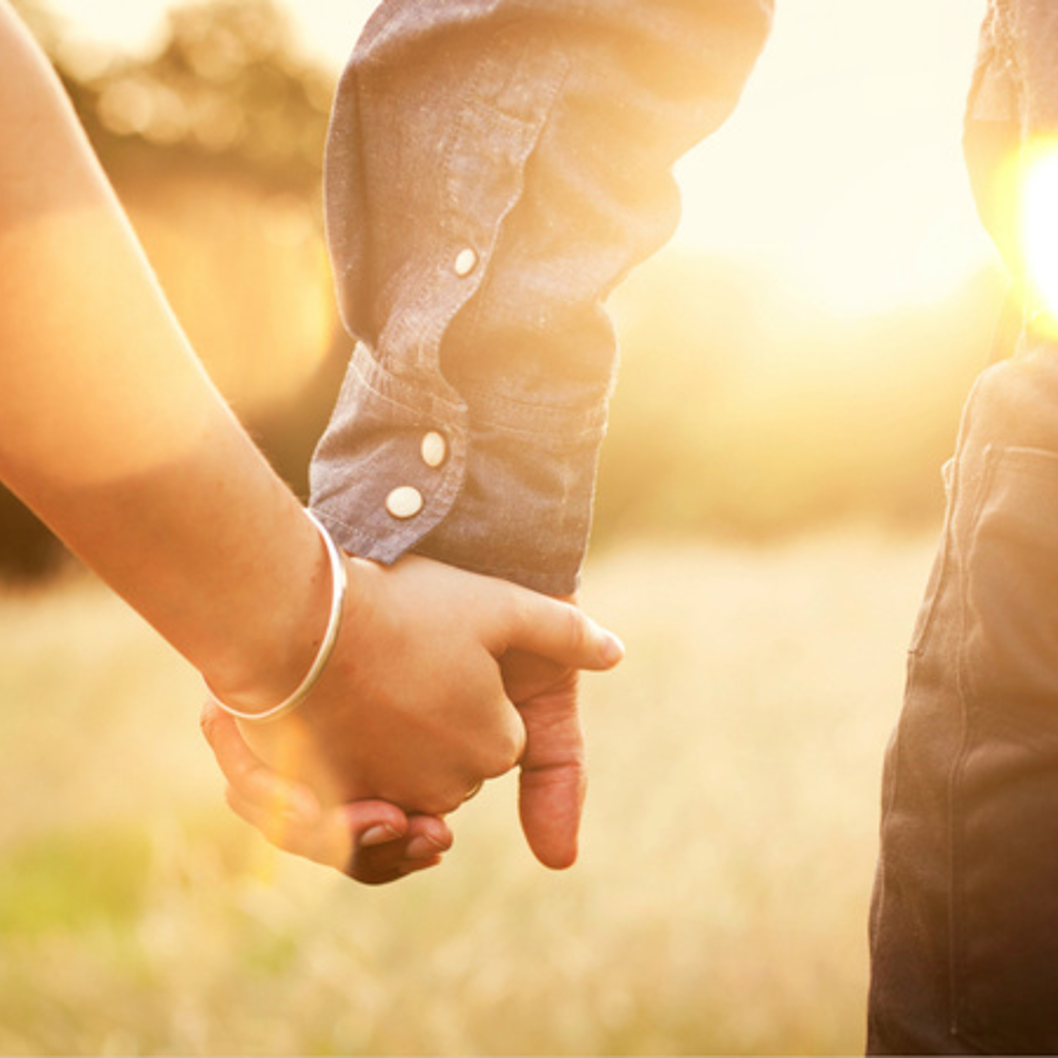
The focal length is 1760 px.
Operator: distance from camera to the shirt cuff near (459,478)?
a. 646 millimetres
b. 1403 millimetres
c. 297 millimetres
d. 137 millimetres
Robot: a. 646 millimetres
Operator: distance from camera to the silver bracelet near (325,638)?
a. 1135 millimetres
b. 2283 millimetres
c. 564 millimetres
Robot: c. 564 millimetres
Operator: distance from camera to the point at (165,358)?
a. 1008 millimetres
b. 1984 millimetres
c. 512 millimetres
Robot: c. 512 millimetres
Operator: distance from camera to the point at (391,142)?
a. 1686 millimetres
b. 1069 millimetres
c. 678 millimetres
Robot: c. 678 millimetres
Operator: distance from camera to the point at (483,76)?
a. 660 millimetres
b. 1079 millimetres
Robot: a. 660 millimetres
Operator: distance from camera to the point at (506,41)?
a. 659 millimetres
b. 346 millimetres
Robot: a. 659 millimetres
